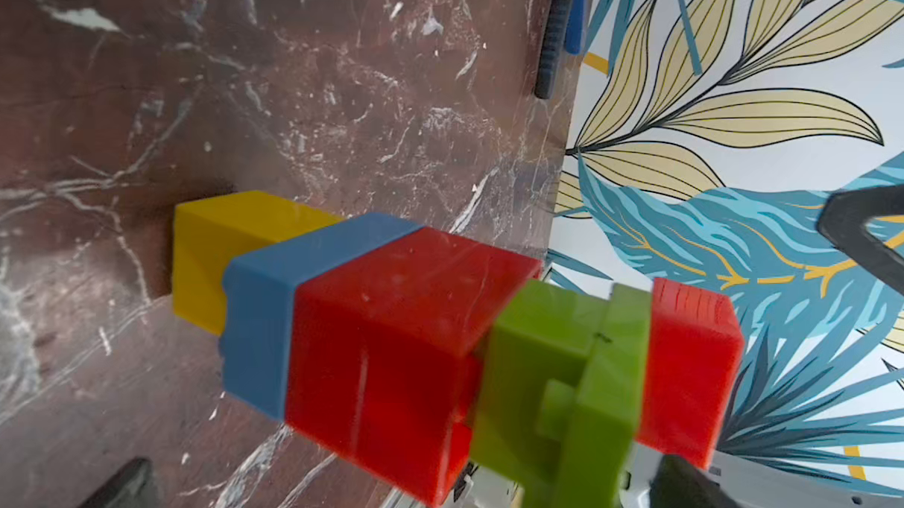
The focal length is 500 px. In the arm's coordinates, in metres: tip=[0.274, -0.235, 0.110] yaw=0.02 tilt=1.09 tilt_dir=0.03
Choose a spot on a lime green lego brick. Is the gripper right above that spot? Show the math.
Lime green lego brick: at (607, 410)
Where the gripper would land: (339, 442)
Gap right in the picture ≈ 0.010 m
Gap up in the picture ≈ 0.023 m
Picture right, in the arm's axes = (cos(yaw), sin(yaw)) = (cos(0.02), sin(0.02)) = (1.000, 0.020)
Picture up, in the arm's axes = (-sin(yaw), cos(yaw)) = (-0.020, 1.000)
Move = gap right × picture right + gap up × picture up = 0.010 × (1.000, 0.020) + 0.023 × (-0.020, 1.000) = (0.010, 0.023) m
Target = tip + move = (0.274, -0.235) + (0.010, 0.023) = (0.284, -0.212) m
Distance to move = √(0.010² + 0.023²) = 0.025 m
Lined up (within 0.02 m)? 0.025 ≥ 0.02, so no
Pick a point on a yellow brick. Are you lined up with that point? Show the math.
Yellow brick: at (223, 226)
Where the gripper would land: (339, 442)
Gap right in the picture ≈ 0.027 m, ignoring height (the point only appears left of the landing spot because of the viewpoint)
Gap up in the picture ≈ 0.019 m
Picture right, in the arm's axes = (cos(yaw), sin(yaw)) = (cos(0.02), sin(0.02)) = (1.000, 0.020)
Picture up, in the arm's axes = (-sin(yaw), cos(yaw)) = (-0.020, 1.000)
Move = gap right × picture right + gap up × picture up = 0.027 × (1.000, 0.020) + 0.019 × (-0.020, 1.000) = (0.027, 0.020) m
Target = tip + move = (0.274, -0.235) + (0.027, 0.020) = (0.301, -0.215) m
Distance to move = √(0.027² + 0.020²) = 0.034 m
Lined up (within 0.02 m)? 0.034 ≥ 0.02, so no
